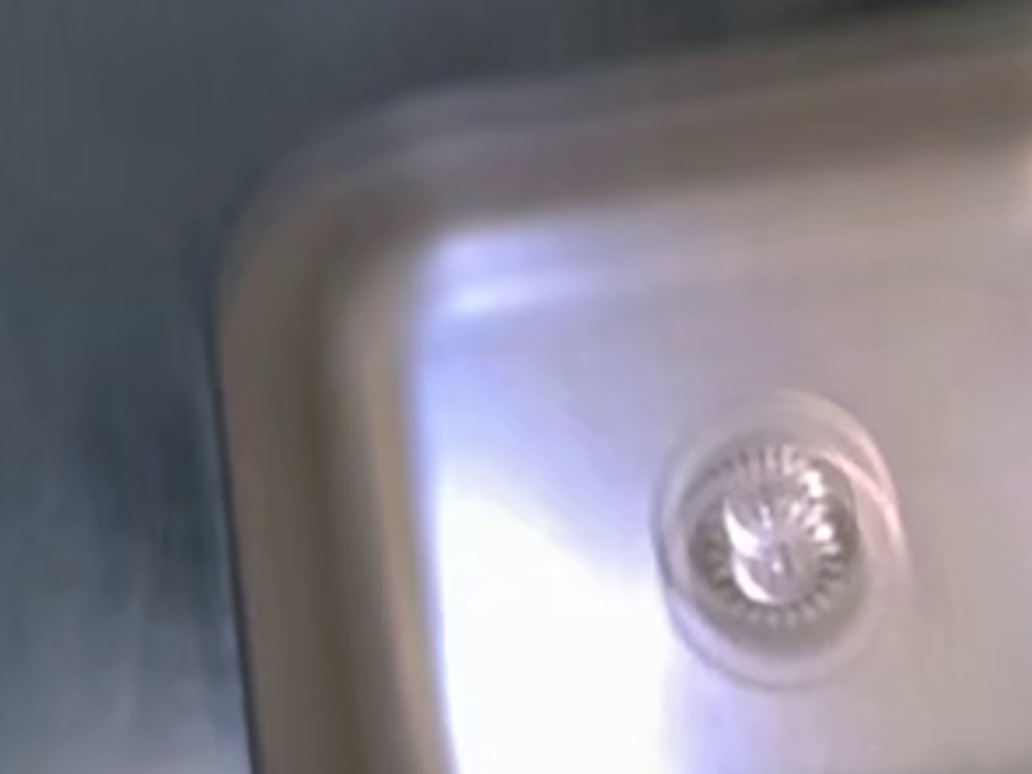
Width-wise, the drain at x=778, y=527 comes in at 8.3 centimeters.
